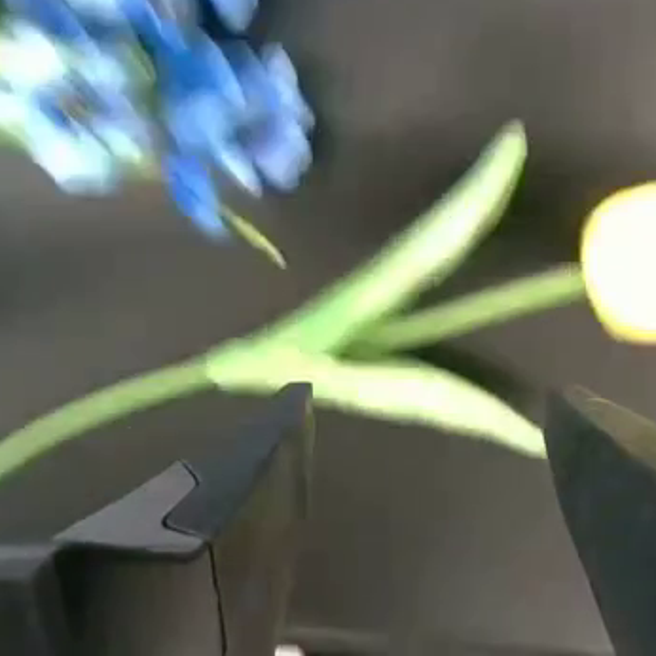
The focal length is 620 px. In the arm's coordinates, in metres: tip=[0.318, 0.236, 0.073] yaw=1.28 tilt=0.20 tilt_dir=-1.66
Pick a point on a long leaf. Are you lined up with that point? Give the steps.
Long leaf: at (429, 249)
Spot straight below the gripper: (477, 268)
Error right in the image ≈ -0.013 m
Error up in the image ≈ 0.009 m
Image right, in the arm's axes = (cos(yaw), sin(yaw)) = (cos(1.28), sin(1.28)) = (0.287, 0.958)
Image up, in the arm's axes = (-sin(yaw), cos(yaw)) = (-0.958, 0.287)
Move = error right × image right + error up × image up = -0.013 × (0.287, 0.958) + 0.009 × (-0.958, 0.287) = (-0.012, -0.010) m
Goal = tip + move = (0.318, 0.236) + (-0.012, -0.010) = (0.306, 0.226) m
Distance to move = √((-0.012)² + (-0.010)²) = 0.016 m
Lined up (within 0.02 m)? 0.016 < 0.02, so yes
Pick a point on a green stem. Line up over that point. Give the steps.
Green stem: at (529, 294)
Spot straight below the gripper: (477, 268)
Error right in the image ≈ 0.017 m
Error up in the image ≈ -0.007 m
Image right, in the arm's axes = (cos(yaw), sin(yaw)) = (cos(1.28), sin(1.28)) = (0.287, 0.958)
Image up, in the arm's axes = (-sin(yaw), cos(yaw)) = (-0.958, 0.287)
Move = error right × image right + error up × image up = 0.017 × (0.287, 0.958) + (-0.007) × (-0.958, 0.287) = (0.012, 0.014) m
Goal = tip + move = (0.318, 0.236) + (0.012, 0.014) = (0.330, 0.250) m
Distance to move = √(0.012² + 0.014²) = 0.018 m
Lined up before moving (within 0.02 m)? 0.018 < 0.02, so yes
